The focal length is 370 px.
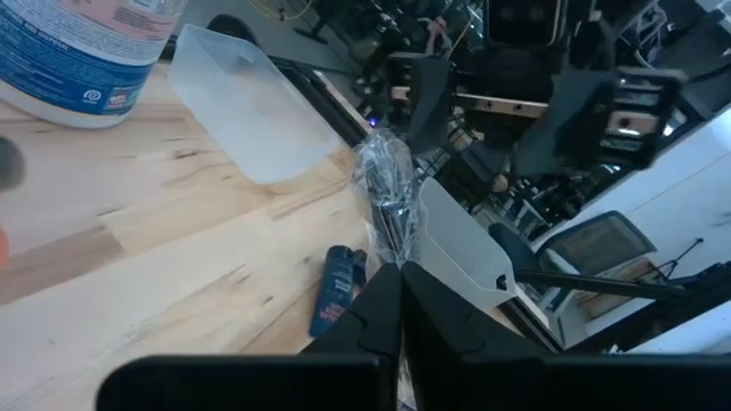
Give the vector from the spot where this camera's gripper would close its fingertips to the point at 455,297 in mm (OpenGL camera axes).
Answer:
(9, 0, 29)

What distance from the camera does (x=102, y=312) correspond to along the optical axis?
219 millimetres

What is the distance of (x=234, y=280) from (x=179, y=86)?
0.808 feet

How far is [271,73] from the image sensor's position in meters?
0.499

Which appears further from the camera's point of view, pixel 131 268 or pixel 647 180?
pixel 647 180

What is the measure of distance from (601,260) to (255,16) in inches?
151.54

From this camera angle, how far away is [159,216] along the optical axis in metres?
0.293

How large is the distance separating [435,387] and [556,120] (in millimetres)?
171

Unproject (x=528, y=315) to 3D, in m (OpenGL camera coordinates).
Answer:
(0.297, -0.197, -0.681)

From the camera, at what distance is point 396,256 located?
0.411 ft

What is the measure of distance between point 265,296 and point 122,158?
0.543 ft

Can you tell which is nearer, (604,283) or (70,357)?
(70,357)

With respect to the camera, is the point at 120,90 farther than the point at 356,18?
No

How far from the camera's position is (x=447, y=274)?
1.659 ft

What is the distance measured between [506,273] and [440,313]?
542 millimetres

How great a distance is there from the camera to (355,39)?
15.460 feet

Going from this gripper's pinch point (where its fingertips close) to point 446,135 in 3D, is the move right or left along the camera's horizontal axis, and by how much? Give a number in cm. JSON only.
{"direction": "right", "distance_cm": 4.2}

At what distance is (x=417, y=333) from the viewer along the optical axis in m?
0.081

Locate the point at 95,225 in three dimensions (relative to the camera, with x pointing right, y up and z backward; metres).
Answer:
(-0.187, -0.011, -0.252)

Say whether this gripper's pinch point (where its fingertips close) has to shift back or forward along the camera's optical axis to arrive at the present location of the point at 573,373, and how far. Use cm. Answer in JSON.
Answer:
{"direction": "back", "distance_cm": 7.4}

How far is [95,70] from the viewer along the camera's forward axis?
26.3 cm

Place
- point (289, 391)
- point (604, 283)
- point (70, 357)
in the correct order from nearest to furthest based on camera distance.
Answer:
point (289, 391)
point (70, 357)
point (604, 283)

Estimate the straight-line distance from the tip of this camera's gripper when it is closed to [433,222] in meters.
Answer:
0.522

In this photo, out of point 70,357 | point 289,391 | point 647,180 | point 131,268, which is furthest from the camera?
point 647,180

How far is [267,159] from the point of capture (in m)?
0.406

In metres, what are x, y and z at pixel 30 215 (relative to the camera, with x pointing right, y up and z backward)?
(-0.210, -0.004, -0.227)

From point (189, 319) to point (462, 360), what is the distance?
0.247m
